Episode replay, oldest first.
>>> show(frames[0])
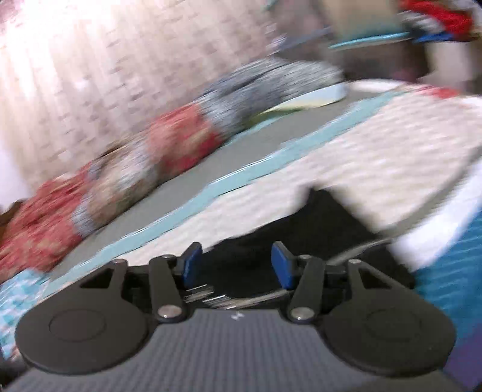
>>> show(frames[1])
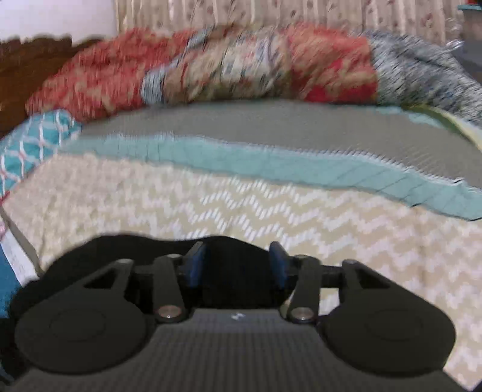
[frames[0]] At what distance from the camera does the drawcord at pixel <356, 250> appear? about 165 millimeters
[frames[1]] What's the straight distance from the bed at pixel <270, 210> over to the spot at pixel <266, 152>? about 139 millimeters
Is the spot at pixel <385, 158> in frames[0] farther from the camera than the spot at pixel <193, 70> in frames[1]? nope
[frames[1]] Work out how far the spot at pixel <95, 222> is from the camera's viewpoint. about 302 millimeters
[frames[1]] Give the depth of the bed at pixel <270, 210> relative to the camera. about 283 millimeters
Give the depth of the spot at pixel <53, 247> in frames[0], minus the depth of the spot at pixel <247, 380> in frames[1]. 662 millimeters
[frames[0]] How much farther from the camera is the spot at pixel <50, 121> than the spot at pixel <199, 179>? about 484 millimeters
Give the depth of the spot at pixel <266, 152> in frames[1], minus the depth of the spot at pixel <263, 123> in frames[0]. -322 millimeters
